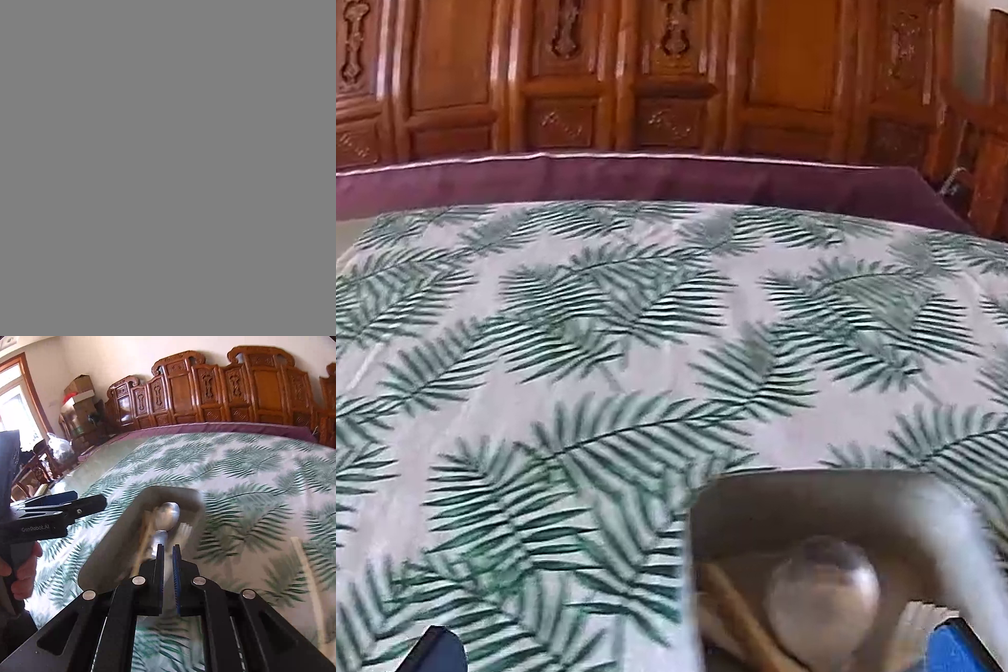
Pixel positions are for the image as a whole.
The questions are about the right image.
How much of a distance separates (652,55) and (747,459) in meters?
1.05

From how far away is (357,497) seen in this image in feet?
0.88

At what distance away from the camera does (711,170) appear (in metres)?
1.07

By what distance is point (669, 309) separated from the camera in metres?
0.43

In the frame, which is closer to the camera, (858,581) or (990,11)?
(858,581)

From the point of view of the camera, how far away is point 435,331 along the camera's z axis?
39.9 cm

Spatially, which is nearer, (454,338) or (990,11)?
(454,338)

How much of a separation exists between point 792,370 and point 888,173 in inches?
37.41

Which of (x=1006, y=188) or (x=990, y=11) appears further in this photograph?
(x=990, y=11)

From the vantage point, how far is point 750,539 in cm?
23.4

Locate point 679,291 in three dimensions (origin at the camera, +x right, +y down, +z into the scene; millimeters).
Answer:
(6, -34, 453)

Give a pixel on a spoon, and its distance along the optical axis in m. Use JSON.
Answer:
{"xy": [823, 590], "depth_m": 0.204}

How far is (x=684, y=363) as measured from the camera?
374 mm

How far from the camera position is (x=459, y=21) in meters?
1.08

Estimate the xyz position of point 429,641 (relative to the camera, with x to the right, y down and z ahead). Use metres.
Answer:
(-0.047, 0.055, 0.093)

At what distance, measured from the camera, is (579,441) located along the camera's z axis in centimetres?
31.2

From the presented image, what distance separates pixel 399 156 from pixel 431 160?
10.5 centimetres

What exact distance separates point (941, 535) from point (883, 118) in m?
1.15

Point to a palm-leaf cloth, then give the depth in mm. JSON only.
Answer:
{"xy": [508, 408], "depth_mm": 332}
